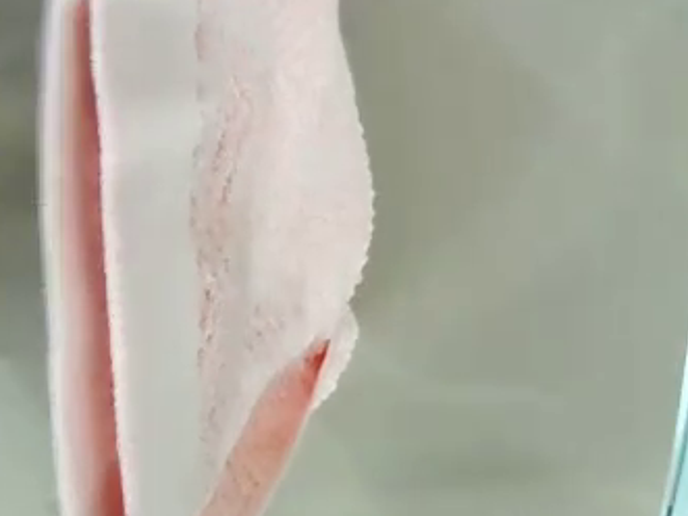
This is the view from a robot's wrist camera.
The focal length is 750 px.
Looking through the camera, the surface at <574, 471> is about 21.1 inches away.
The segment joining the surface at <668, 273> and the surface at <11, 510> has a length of 22.7 inches.
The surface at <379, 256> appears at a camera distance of 21.2 inches.
